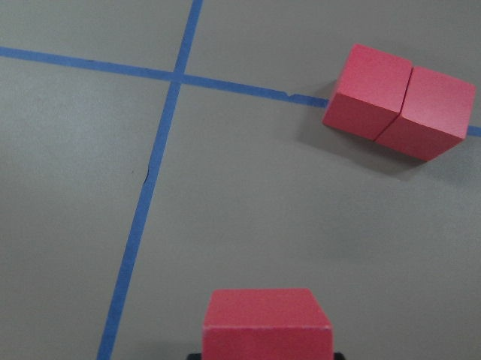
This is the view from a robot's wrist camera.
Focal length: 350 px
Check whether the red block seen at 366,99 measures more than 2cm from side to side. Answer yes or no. Yes.
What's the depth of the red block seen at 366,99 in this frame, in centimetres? ~26.1cm.
